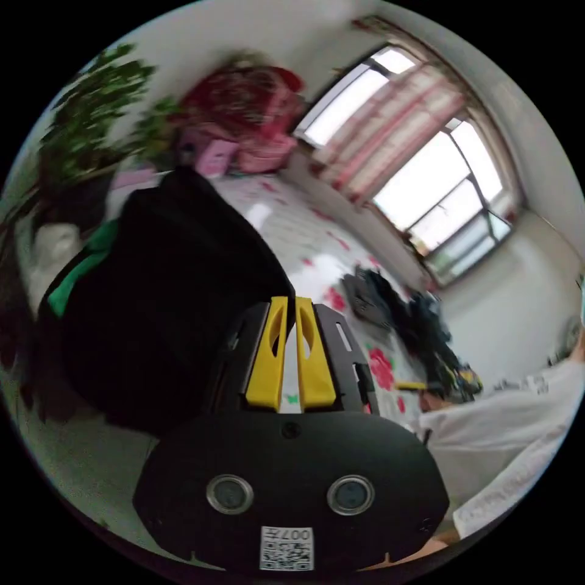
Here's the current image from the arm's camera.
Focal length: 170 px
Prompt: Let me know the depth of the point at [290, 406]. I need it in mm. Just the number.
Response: 363

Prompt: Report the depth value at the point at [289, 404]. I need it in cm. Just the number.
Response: 36.4

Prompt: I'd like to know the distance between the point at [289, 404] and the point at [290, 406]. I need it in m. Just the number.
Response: 0.004

